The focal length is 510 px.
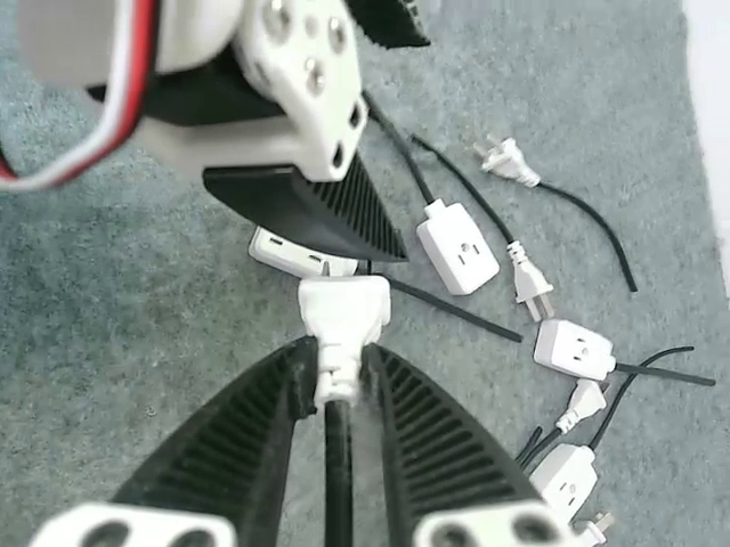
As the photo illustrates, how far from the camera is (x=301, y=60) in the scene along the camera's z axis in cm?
7.8

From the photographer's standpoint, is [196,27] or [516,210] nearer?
[196,27]

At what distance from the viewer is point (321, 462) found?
27.9 centimetres

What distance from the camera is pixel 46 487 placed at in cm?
22.8

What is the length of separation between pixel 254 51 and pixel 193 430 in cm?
6.5

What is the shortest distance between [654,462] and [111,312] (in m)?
0.38

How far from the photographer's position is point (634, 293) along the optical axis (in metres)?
0.39

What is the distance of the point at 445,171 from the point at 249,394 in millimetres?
248

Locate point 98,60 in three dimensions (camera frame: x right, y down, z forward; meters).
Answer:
(-0.040, -0.031, 0.075)

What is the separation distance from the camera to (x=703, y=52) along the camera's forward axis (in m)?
0.42

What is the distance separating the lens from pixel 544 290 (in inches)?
12.70

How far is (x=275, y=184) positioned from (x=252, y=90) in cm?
2.1

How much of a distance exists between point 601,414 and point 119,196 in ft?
1.09

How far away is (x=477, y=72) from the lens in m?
0.34

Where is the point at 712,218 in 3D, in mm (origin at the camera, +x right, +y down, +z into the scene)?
(280, -46, 430)

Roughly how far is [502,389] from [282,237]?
0.810ft

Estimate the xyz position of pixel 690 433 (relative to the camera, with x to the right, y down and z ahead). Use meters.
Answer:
(0.243, 0.124, 0.399)

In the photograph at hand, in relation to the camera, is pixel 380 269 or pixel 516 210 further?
pixel 516 210

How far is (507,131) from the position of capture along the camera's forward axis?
0.35 metres

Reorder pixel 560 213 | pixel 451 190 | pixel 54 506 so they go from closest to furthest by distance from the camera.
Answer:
pixel 54 506
pixel 451 190
pixel 560 213

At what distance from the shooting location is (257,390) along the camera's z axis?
0.350ft

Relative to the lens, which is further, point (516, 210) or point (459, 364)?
point (516, 210)

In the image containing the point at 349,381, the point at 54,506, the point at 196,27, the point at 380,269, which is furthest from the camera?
the point at 380,269
